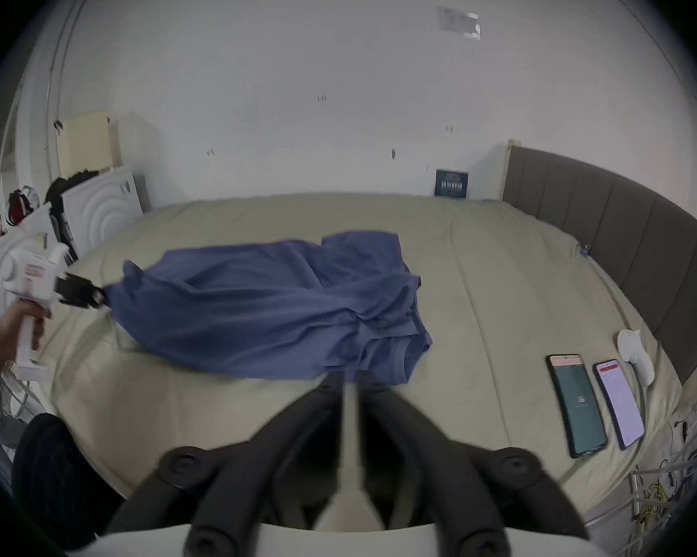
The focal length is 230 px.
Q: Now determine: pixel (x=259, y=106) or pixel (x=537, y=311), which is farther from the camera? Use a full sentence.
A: In terms of distance to the camera, between pixel (x=259, y=106) and pixel (x=537, y=311) the larger belongs to pixel (x=259, y=106).
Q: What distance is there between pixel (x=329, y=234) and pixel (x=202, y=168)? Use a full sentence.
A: Pixel (x=202, y=168) lies at a distance from pixel (x=329, y=234) of about 41.5 inches.
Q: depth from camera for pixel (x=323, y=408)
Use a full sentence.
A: Pixel (x=323, y=408) lies at roughly 3.0 inches from the camera.
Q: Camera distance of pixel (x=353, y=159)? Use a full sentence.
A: Along the camera's viewing axis, pixel (x=353, y=159) is 39.9 inches out.
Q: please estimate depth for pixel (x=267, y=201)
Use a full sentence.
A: From where the picture was taken, pixel (x=267, y=201) is about 36.0 inches away.
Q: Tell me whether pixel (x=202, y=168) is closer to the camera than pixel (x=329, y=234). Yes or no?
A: no
